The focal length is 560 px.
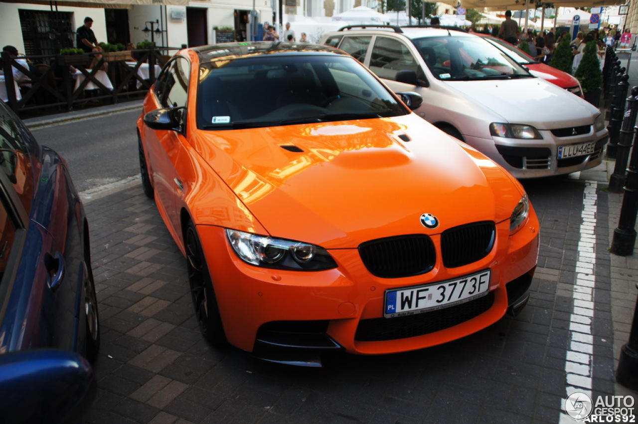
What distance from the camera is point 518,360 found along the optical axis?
10.2ft

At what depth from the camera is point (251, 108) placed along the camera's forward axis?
3996 millimetres

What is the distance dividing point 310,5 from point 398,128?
38956 mm

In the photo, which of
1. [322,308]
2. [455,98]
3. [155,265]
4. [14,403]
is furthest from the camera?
[455,98]

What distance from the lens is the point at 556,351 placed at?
3.20 meters

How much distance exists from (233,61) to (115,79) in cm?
1083

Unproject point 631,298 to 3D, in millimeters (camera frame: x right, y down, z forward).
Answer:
(2126, 584, 3830)

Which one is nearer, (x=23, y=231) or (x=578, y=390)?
(x=23, y=231)

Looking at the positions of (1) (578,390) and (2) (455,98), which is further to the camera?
(2) (455,98)

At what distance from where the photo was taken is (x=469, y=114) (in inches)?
240

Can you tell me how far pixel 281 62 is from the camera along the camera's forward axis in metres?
4.41

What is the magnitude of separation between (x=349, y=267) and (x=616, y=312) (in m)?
2.08

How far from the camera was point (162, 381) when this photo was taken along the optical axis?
9.78ft

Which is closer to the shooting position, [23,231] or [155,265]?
[23,231]

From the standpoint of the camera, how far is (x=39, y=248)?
2.20 m

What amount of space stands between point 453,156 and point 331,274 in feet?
4.34

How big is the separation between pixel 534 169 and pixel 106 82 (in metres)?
11.0

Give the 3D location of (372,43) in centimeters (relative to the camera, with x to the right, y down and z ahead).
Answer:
(74, -236, 790)

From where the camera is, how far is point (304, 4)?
39750mm

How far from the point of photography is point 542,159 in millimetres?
5832

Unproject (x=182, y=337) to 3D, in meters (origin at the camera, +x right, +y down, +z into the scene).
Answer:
(-0.82, 0.76, 3.40)

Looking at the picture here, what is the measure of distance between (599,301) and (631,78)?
16763 millimetres

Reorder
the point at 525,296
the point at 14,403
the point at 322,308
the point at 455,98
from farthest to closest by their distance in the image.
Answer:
the point at 455,98 > the point at 525,296 > the point at 322,308 > the point at 14,403
